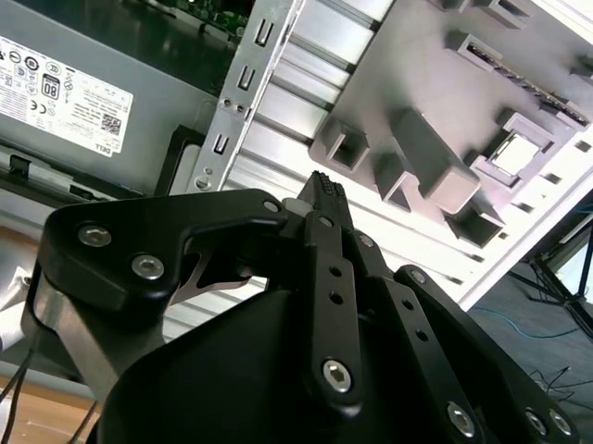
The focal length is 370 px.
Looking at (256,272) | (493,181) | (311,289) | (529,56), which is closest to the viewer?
(311,289)

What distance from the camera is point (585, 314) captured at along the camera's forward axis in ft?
3.627

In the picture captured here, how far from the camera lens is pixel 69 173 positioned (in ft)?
0.708

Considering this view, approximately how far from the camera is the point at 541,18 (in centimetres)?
30.1

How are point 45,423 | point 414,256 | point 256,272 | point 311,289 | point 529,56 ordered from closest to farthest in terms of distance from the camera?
point 311,289, point 256,272, point 529,56, point 414,256, point 45,423

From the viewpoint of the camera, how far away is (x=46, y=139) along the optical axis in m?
0.211

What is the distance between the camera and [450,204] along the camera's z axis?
0.238 metres

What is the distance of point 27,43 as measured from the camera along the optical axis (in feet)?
0.606

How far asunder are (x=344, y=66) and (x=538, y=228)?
0.292 metres

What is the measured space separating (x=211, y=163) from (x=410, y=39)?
0.222 metres

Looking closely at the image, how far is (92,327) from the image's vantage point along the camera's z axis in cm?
6.9

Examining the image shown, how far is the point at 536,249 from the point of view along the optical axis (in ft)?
4.448

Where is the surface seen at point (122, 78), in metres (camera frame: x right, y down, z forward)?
(-0.091, -0.075, 0.192)

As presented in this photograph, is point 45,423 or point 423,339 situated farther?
point 45,423

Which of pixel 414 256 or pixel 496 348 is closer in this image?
pixel 496 348

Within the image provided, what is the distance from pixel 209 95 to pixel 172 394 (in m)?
0.170

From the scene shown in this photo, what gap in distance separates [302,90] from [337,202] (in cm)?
22.8

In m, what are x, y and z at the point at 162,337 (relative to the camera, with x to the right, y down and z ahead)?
(-0.028, 0.024, 0.075)

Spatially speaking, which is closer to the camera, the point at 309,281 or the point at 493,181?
the point at 309,281

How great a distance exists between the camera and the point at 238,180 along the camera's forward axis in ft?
1.307

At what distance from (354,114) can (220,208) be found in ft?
0.910

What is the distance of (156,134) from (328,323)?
17.2 cm

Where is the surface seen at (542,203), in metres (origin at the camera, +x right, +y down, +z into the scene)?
(0.272, -0.019, 0.400)
